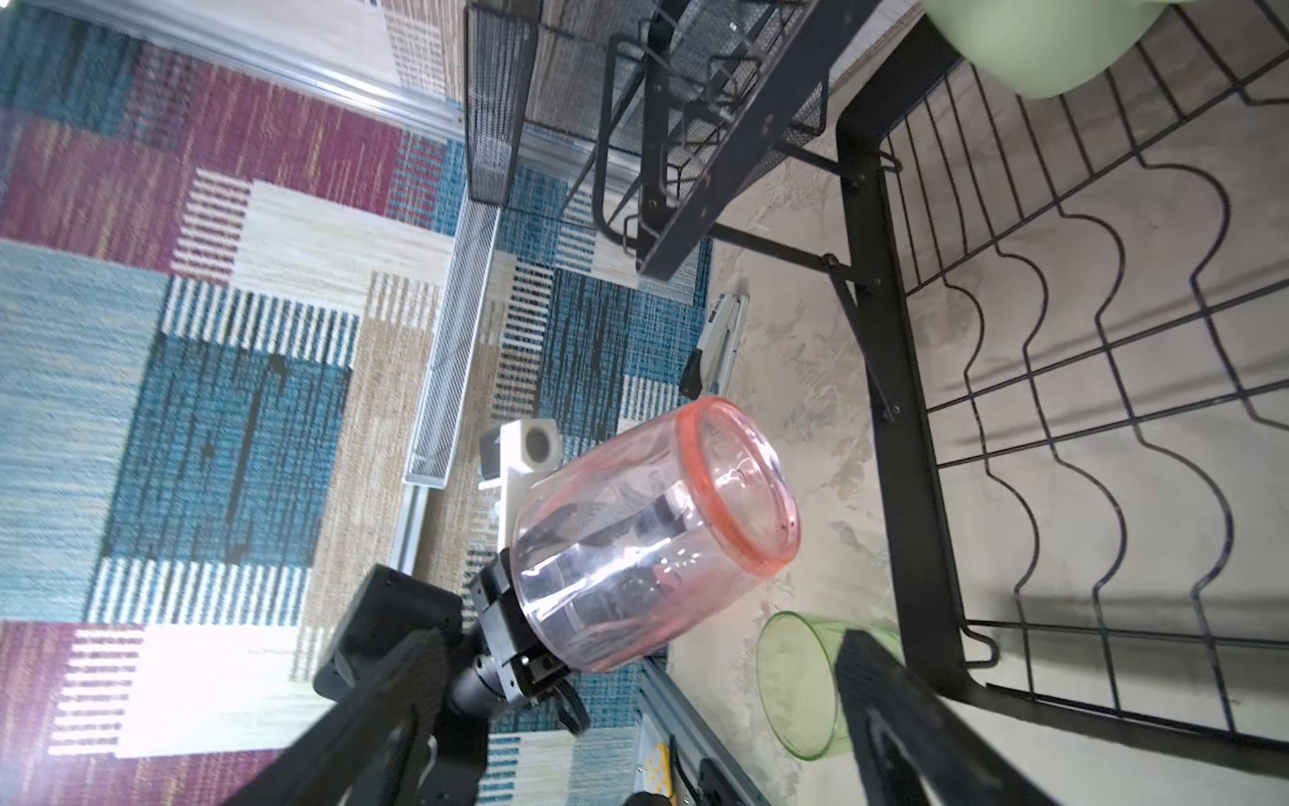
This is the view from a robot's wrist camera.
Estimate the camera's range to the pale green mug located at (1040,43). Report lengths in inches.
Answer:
The pale green mug located at (1040,43) sits about 9.8 inches away.
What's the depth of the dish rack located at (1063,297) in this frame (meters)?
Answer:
Maybe 0.269 meters.
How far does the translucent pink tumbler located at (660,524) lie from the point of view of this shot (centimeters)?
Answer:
Roughly 15.3 centimeters.
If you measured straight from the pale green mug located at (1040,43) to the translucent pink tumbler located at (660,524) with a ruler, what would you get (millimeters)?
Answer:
I'd say 323 millimeters.
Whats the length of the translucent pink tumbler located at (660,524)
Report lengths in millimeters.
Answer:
Approximately 116 millimeters.
